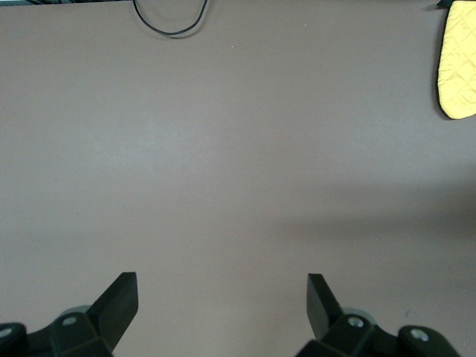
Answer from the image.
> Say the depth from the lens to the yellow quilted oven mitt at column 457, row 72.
Somewhere near 22.6 inches.
